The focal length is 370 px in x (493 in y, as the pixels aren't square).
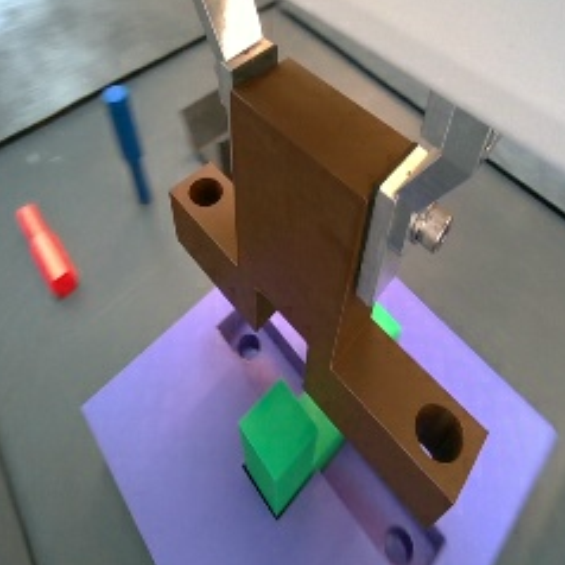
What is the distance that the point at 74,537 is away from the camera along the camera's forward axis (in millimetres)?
265

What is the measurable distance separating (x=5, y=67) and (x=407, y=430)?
564mm

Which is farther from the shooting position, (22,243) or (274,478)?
(22,243)

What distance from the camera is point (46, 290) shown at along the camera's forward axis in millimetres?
368

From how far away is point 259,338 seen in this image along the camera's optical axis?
0.994 feet

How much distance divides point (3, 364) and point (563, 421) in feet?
1.596

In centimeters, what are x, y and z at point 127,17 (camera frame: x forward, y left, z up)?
(53.3, 22.2, 28.4)

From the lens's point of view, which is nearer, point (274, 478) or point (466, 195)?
point (274, 478)

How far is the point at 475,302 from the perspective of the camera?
360mm

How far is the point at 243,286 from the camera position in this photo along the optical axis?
19.8cm

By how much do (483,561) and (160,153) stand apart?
44.3 cm

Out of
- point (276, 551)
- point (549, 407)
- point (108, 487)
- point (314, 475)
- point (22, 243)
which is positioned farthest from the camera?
point (22, 243)

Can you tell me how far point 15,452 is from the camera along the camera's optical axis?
294 mm

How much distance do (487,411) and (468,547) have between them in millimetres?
71

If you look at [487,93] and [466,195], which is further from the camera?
[466,195]

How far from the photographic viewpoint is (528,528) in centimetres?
26.8

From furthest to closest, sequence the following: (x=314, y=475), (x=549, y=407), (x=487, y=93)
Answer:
(x=549, y=407)
(x=314, y=475)
(x=487, y=93)

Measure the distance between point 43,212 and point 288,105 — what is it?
1.284ft

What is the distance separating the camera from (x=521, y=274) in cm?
37.6

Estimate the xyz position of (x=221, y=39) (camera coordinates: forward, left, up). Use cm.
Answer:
(13.6, 2.2, 6.6)

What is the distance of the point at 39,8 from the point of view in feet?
1.585

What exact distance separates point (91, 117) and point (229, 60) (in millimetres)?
444

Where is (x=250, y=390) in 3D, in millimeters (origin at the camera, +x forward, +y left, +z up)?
(261, 22, -57)
